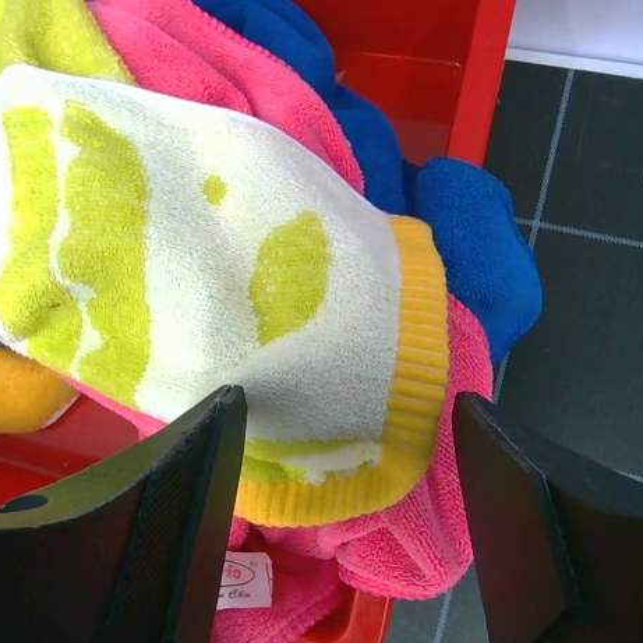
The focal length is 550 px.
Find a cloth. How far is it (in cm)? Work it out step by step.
Pixel: (212, 258)
Edges: (128, 406), (276, 130)
Size in the image = √((276 − 128)² + (406 − 130)²) = 313 px
Actual size ≈ 9.8 cm
Distance = focal length × actual size / size in the image = 550 × 9.8 / 313 = 17.2 cm
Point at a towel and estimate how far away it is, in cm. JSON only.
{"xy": [179, 52], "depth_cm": 18.8}
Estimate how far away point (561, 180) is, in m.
0.269
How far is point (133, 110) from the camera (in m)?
0.166
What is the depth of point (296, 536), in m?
0.209
